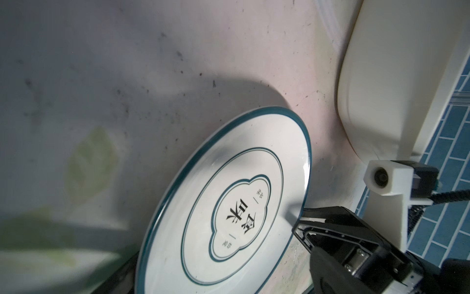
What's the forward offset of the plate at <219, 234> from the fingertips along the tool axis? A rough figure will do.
3 centimeters
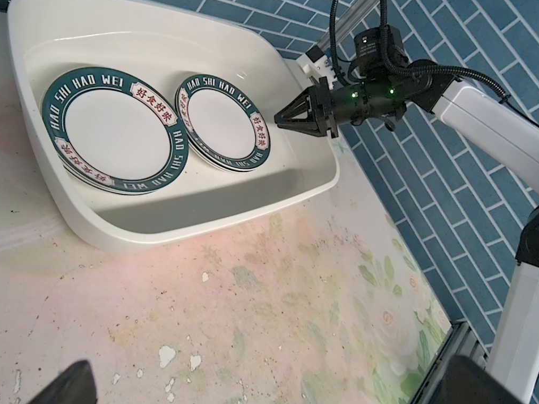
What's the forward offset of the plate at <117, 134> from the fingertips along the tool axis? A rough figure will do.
36 centimeters
